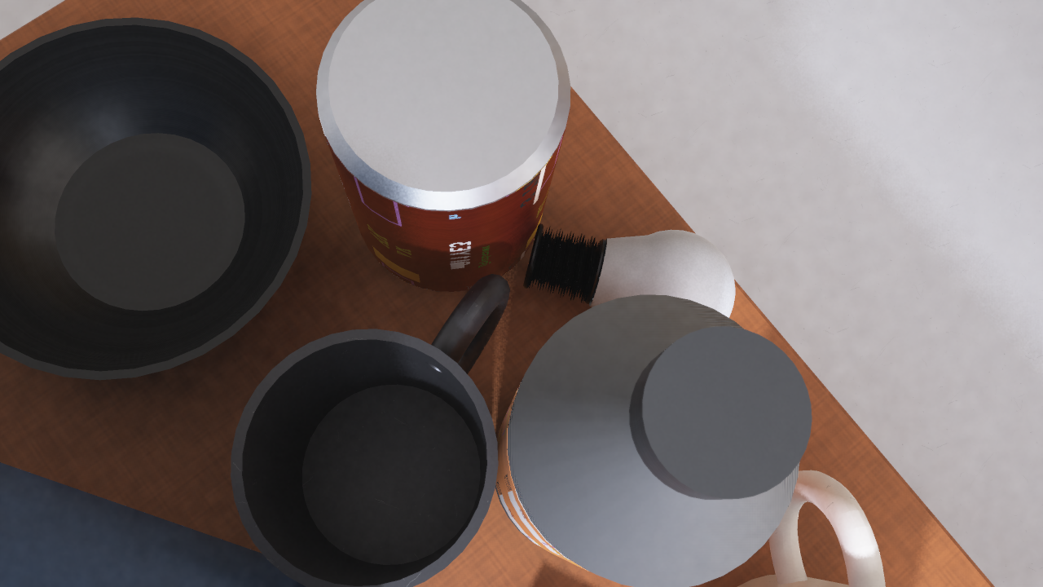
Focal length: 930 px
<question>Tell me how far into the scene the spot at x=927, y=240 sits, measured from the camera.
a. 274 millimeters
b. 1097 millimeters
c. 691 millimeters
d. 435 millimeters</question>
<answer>b.</answer>
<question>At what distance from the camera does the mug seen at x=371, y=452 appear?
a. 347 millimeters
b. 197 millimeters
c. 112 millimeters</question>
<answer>a.</answer>
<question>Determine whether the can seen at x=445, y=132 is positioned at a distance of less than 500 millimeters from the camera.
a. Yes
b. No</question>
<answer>a.</answer>
